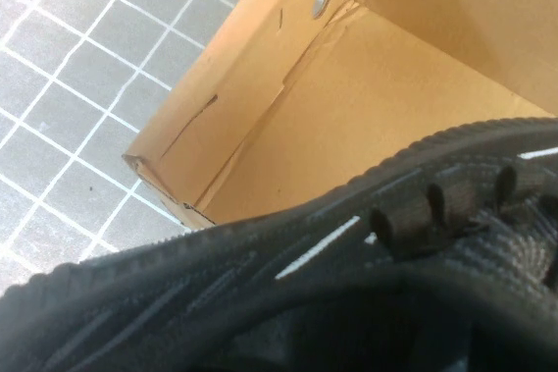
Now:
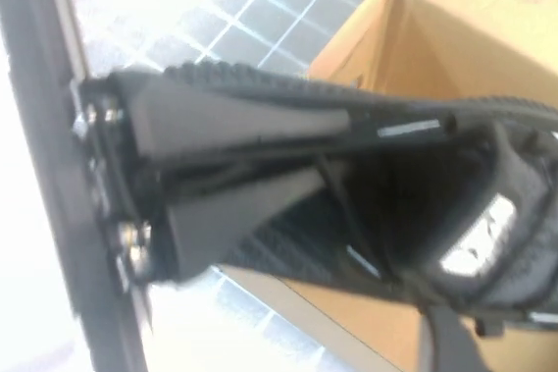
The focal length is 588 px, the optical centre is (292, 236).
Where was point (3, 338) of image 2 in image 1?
out of view
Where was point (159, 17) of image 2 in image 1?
out of view
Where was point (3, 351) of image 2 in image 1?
out of view
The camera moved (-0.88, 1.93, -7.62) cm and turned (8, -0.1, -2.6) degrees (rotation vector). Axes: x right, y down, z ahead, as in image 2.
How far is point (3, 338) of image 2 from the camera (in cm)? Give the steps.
Same point in image 1: out of view, so can't triangulate
Depth ≈ 46.9 cm
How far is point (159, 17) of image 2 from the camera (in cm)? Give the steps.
Same point in image 1: out of view, so can't triangulate
Depth ≈ 57.1 cm
